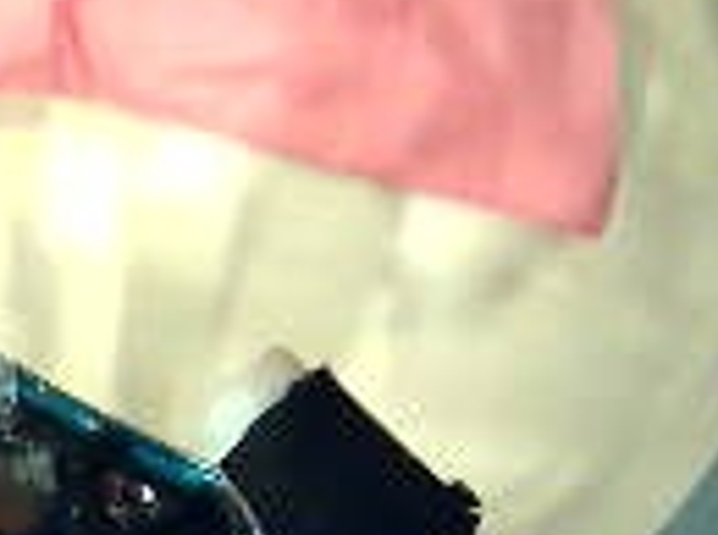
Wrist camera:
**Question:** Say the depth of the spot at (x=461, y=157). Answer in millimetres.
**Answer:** 245 millimetres.

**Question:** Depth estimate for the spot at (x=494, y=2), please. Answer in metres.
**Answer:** 0.219 metres.

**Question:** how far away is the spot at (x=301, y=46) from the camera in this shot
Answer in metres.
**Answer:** 0.221 metres.

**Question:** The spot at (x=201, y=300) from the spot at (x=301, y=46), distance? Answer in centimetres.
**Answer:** 18.9 centimetres.

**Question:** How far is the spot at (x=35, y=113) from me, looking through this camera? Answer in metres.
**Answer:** 0.243 metres.

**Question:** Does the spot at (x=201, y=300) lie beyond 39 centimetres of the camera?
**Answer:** No.

